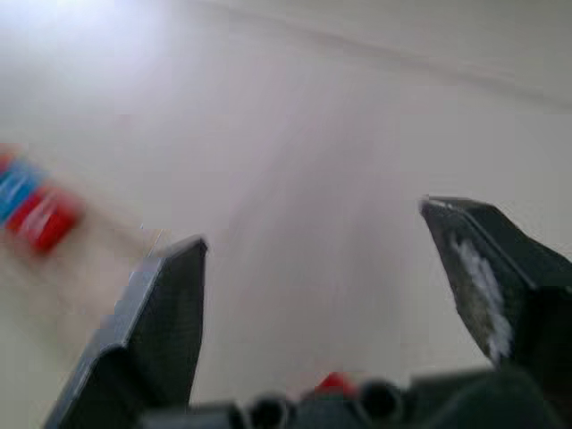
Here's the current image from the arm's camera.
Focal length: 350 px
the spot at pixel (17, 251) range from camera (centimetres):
17.4
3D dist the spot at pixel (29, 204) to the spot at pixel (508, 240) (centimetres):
21.3
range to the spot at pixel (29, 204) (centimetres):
18.6
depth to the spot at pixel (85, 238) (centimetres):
17.9
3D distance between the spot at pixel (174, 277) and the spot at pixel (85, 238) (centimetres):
12.6
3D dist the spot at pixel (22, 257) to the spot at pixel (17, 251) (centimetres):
0.5
